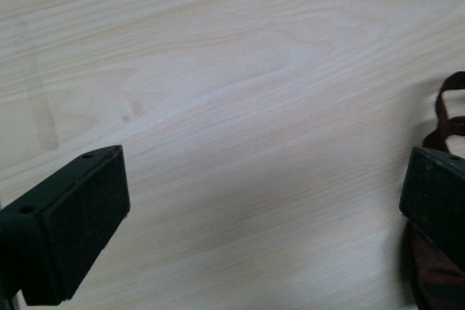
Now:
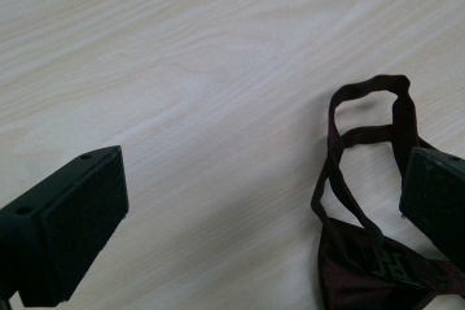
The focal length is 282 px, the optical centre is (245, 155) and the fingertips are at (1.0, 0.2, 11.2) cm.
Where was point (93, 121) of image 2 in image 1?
[198, 71]
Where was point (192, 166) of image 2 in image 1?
[289, 129]
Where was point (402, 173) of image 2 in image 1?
out of view
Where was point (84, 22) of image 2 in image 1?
out of view
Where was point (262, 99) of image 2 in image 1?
[364, 76]
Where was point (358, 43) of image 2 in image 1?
out of view
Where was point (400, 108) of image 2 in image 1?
out of view
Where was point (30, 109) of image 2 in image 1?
[140, 52]
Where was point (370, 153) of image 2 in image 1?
out of view
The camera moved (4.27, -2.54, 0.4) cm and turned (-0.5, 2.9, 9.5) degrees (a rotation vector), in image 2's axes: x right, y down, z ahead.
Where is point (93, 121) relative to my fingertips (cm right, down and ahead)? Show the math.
In image 1: (198, 71)
Lens distortion: small
With the camera's turn undone = (198, 71) rotated by (0.5, -2.9, -9.5) degrees = (169, 78)
Disparity in x = 169 - 93 = 76 px
Pixels from centre = 169 - 245 = -76 px
Depth = (focal length * move right - pixels from centre * move ahead) / disparity = (282 * 4.27 - (-76) * 0.4) / 76 = (1204.14 - (-30.4)) / 76 = 1234.54 / 76 = 16.2 cm
Right of the camera = (x - centre x) * depth / focal length = (93 - 245) * 16.2 / 282 = -8.7 cm
Down from the camera = (y - centre y) * depth / focal length = (121 - 155) * 16.2 / 282 = -2.0 cm
Offset = (right, down, depth) - fingertips = (-8.7, -2.0, 16.2) - (1.0, 0.2, 11.2) = (-9.7, -2.2, 5.0) cm
Between the fingers? no
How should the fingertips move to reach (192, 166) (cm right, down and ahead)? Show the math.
In image 1: (289, 129)
Lens distortion: small
With the camera's turn undone = (289, 129) rotated by (0.5, -2.9, -9.5) degrees = (270, 121)
Disparity in x = 270 - 192 = 78 px
Pixels from centre = 270 - 245 = 25 px
Depth = (focal length * move right - pixels from centre * move ahead) / disparity = (282 * 4.27 - 25 * 0.4) / 78 = (1204.14 - 10) / 78 = 1194.14 / 78 = 15.3 cm
Right of the camera = (x - centre x) * depth / focal length = (192 - 245) * 15.3 / 282 = -2.9 cm
Down from the camera = (y - centre y) * depth / focal length = (166 - 155) * 15.3 / 282 = 0.6 cm
Offset = (right, down, depth) - fingertips = (-2.9, 0.6, 15.3) - (1.0, 0.2, 11.2) = (-3.9, 0.4, 4.1) cm
Between the fingers? no
